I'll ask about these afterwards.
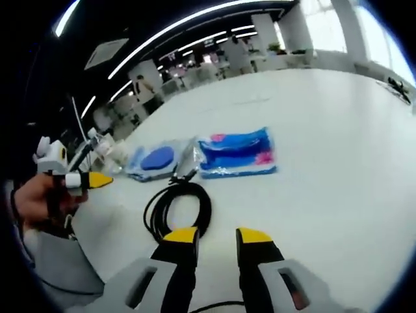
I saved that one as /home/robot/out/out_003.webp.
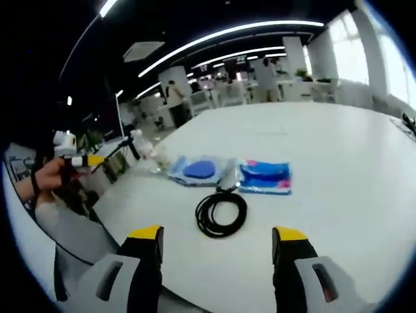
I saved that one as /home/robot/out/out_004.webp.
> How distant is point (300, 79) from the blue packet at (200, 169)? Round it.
3.58 m
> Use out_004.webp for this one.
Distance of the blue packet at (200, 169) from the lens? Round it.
0.42 m
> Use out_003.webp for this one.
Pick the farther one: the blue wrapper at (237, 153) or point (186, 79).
point (186, 79)
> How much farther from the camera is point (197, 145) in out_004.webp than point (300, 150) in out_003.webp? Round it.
0.41 m
